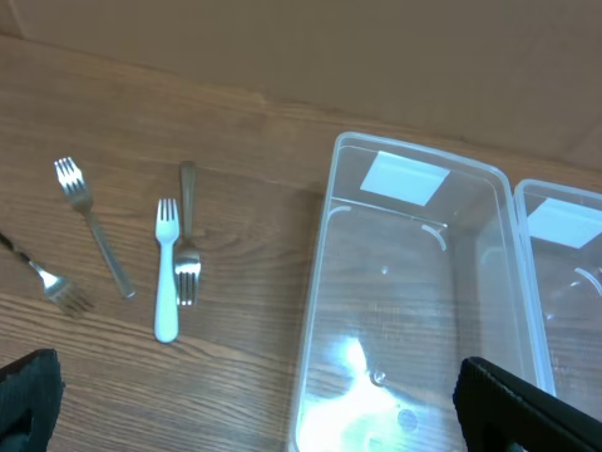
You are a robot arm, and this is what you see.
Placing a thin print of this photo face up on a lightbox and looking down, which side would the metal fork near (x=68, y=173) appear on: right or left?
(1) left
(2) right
(1) left
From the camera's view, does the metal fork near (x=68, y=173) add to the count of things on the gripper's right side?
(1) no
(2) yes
(1) no
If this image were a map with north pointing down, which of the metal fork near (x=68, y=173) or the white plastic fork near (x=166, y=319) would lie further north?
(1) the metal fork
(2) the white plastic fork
(2) the white plastic fork
